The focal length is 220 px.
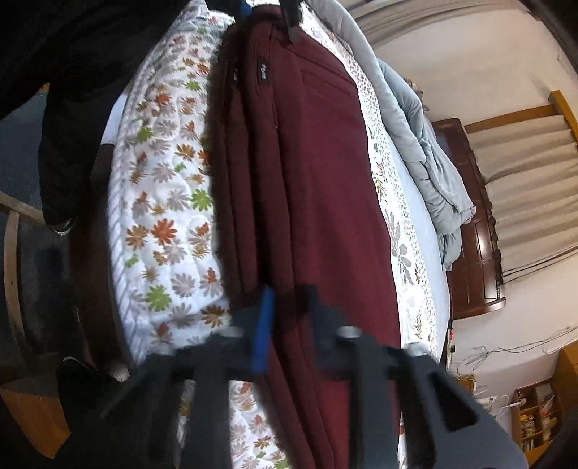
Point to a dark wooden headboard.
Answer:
(473, 220)

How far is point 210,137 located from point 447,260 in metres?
1.622

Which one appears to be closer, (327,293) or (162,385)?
(162,385)

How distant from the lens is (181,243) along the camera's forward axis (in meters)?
0.088

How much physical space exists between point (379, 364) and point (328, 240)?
80mm

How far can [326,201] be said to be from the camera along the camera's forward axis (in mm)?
129

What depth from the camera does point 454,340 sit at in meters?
1.553

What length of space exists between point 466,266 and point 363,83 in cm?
171.5

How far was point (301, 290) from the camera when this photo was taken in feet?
0.340

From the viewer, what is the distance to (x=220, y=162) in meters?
0.101

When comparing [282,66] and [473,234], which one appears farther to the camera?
[473,234]

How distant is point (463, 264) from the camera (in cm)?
147.9

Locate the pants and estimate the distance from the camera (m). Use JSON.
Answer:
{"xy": [318, 188], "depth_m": 0.127}

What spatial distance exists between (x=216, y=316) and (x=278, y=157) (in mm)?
84

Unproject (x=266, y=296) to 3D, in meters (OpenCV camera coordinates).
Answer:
(-0.010, 0.025, 0.092)

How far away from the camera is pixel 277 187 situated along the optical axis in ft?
0.347

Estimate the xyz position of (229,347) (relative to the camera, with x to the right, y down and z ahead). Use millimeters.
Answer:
(-20, 35, 62)

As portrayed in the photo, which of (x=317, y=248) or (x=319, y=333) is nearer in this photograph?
(x=319, y=333)

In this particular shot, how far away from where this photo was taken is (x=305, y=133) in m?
0.128
